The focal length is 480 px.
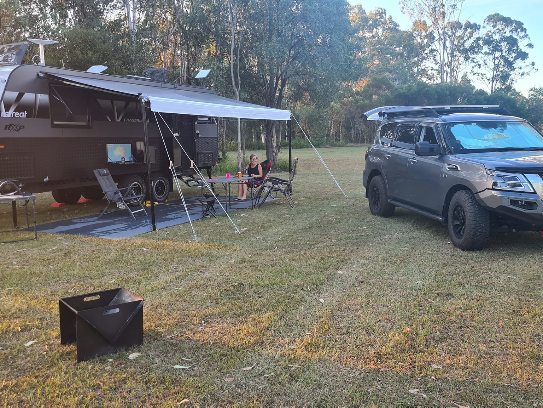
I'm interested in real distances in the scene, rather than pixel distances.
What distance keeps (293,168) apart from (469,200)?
499 cm

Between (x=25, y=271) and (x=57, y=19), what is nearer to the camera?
(x=25, y=271)

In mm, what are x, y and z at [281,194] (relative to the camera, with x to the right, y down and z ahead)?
(250, -240, 12249)

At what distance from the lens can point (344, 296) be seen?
14.8ft

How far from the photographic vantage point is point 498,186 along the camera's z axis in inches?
221

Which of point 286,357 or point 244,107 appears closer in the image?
point 286,357

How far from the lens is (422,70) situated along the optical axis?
51388 mm

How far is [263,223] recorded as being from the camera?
27.1 ft

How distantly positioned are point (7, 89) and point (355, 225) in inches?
241

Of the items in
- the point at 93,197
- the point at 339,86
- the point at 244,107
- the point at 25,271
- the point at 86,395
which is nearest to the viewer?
the point at 86,395

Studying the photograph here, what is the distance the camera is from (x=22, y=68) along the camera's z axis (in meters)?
8.04

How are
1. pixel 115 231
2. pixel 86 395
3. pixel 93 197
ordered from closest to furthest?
pixel 86 395
pixel 115 231
pixel 93 197

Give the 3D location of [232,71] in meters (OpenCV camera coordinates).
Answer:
(-1.38, -4.72, 17.13)

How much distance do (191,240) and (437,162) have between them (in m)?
3.70

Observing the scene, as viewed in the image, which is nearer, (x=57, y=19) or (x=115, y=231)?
(x=115, y=231)

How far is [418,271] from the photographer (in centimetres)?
528

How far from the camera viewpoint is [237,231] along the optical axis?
7517mm

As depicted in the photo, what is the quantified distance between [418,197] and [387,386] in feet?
15.8

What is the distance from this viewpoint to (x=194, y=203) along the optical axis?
1097 cm

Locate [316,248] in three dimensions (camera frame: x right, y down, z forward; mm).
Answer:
(616, 596, 6479)

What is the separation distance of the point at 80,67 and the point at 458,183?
52.9ft

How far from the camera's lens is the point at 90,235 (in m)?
7.41

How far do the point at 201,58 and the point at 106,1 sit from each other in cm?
530
